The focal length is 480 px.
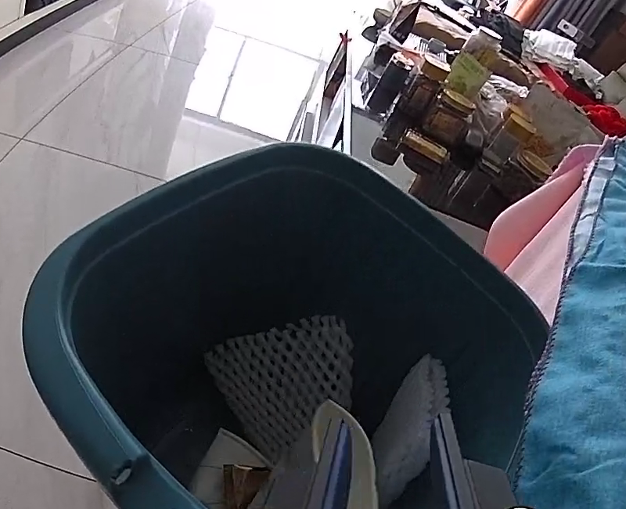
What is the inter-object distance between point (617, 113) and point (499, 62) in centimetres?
79.5

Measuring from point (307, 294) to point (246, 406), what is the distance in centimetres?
9.3

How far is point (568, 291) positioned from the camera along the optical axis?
0.196 metres

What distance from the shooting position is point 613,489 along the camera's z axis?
0.327 feet

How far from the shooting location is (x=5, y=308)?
0.833 metres

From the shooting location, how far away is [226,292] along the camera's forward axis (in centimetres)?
28.3

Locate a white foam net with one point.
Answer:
[414, 430]

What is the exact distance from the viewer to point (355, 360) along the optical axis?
304 mm

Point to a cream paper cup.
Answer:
(359,492)

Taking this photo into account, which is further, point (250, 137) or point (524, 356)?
point (250, 137)

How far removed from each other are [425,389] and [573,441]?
13.5 cm

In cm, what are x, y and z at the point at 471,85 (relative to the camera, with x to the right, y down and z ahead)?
(37.9, -43.1, 110.7)

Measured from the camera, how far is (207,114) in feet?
5.402

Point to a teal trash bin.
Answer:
[89, 367]

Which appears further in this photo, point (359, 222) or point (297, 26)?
point (297, 26)

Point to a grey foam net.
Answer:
(281, 379)

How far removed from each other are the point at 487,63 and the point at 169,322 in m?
1.826

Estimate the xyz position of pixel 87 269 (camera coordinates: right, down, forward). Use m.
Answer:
(-0.085, 0.004, 0.167)

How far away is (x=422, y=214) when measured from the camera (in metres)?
0.255

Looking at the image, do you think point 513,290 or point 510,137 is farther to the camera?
point 510,137

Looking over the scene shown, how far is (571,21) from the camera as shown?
10.210ft
